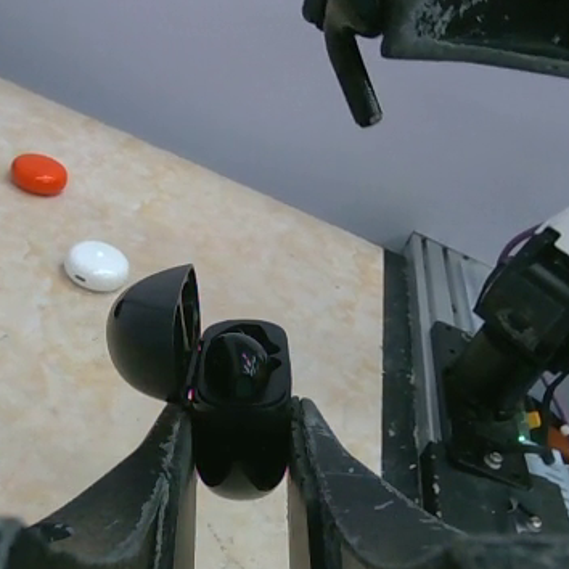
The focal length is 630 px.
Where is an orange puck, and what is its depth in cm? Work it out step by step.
Pixel: (37, 174)
Endpoints: (12, 175), (66, 175)
Size in the image = 66 - 12 = 54 px
Real size ≈ 4.6 cm
Distance = focal length × real size / size in the image = 630 × 4.6 / 54 = 53.7 cm
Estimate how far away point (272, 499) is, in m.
0.387
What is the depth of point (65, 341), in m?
0.427
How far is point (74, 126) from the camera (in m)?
0.691
